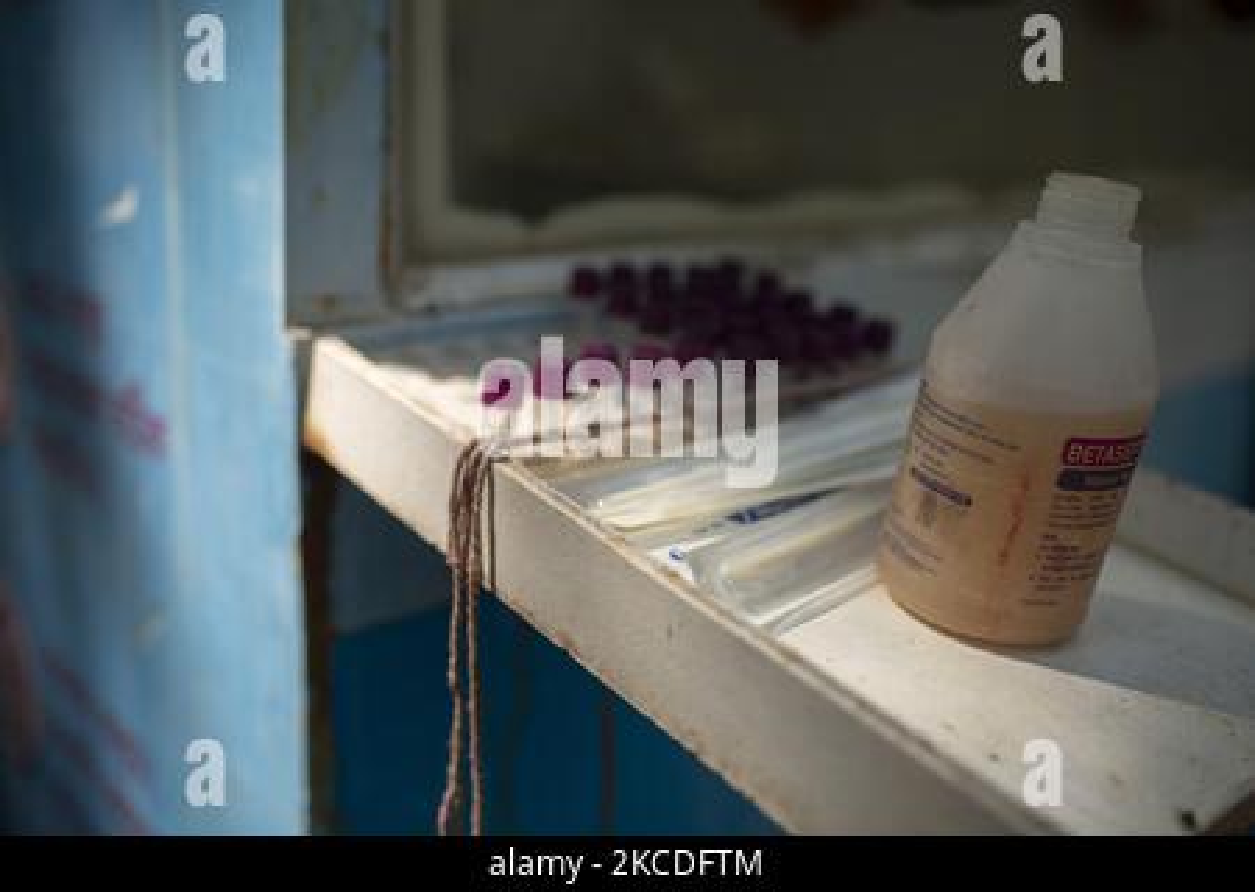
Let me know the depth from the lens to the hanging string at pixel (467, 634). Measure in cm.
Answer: 59.1 cm
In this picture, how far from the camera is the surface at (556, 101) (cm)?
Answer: 83.0 cm
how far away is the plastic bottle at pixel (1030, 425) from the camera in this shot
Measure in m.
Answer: 0.475 m
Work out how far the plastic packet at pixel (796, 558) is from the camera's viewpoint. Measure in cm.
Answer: 54.4 cm
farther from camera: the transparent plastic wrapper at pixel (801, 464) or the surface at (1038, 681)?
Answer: the transparent plastic wrapper at pixel (801, 464)
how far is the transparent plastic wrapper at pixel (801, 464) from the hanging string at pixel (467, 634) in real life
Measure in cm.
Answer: 12.4 cm
